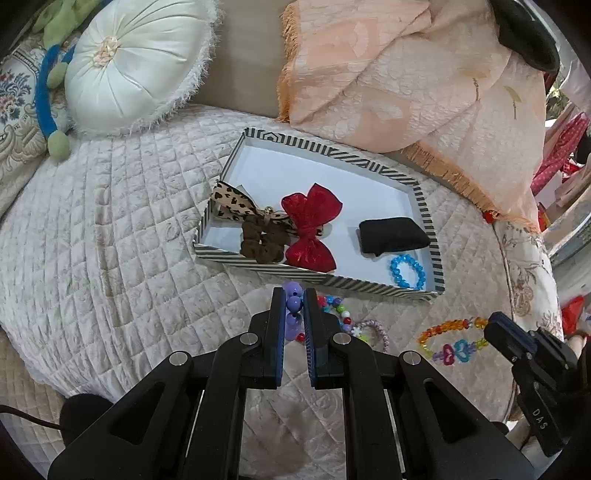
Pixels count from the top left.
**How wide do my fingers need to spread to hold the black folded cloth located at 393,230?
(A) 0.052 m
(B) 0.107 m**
(A) 0.052 m

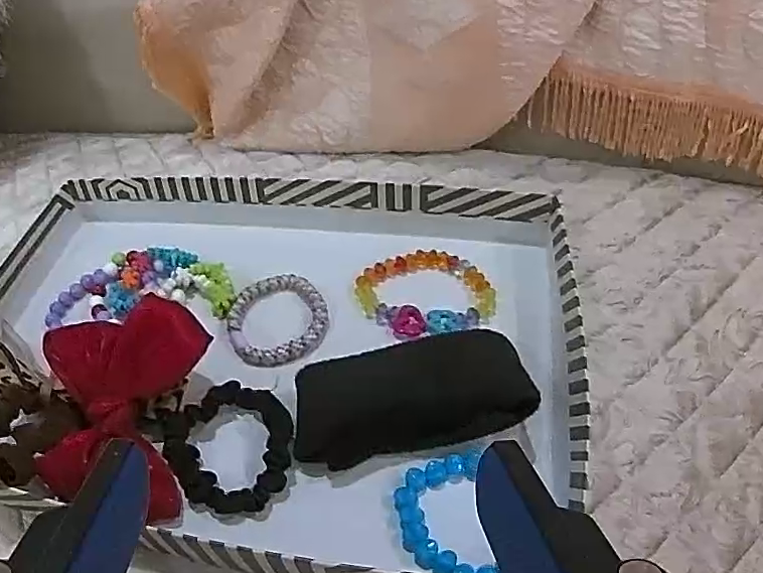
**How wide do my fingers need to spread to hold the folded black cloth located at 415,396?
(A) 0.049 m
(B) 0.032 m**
(A) 0.049 m

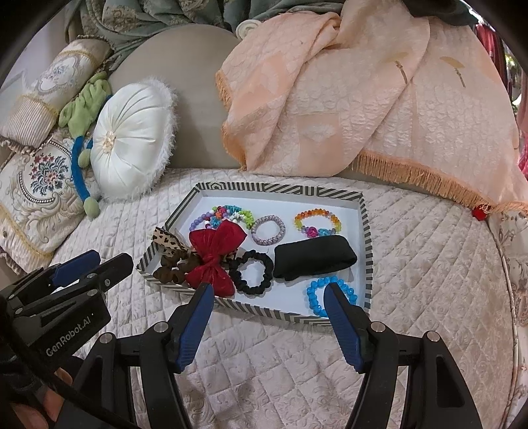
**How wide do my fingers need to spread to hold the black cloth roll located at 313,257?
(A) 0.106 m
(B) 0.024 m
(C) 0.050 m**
(C) 0.050 m

